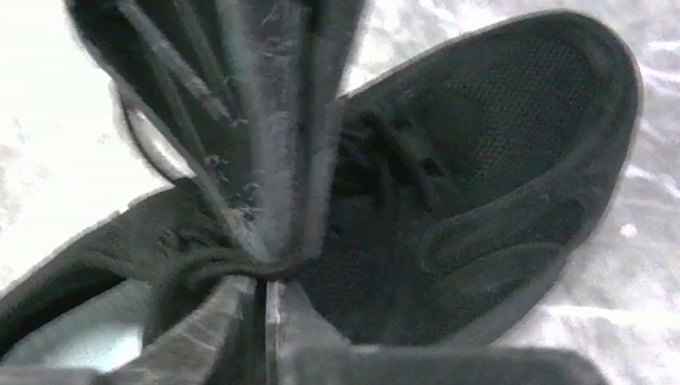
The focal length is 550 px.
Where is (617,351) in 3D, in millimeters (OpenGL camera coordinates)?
(104, -60, -213)

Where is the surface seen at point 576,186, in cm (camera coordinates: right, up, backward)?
(7.5, 0.2, -18.1)

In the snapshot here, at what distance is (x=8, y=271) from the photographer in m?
0.27

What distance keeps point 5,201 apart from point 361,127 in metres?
0.22

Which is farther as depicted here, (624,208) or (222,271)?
(624,208)

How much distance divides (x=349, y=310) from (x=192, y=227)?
0.172 feet

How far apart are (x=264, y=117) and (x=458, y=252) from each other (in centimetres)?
9.1

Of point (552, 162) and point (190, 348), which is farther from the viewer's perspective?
point (552, 162)

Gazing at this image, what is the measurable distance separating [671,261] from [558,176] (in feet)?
0.26

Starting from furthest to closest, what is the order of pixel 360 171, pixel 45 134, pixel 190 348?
pixel 45 134, pixel 360 171, pixel 190 348

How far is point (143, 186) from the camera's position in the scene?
26.7 cm

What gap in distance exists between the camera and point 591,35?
0.613ft

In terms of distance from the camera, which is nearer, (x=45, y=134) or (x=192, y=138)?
(x=192, y=138)

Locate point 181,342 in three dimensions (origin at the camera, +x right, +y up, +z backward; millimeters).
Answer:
(-27, -26, -89)

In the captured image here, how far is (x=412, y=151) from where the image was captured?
0.563ft

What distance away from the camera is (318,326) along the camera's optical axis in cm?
9.9

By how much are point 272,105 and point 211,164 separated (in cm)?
2.8

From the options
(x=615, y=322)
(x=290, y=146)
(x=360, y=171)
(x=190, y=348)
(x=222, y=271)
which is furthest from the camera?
(x=615, y=322)

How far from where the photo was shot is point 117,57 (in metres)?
0.13

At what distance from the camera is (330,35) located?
10.9 cm

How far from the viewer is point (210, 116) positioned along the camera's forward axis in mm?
120

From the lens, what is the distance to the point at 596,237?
0.23 meters
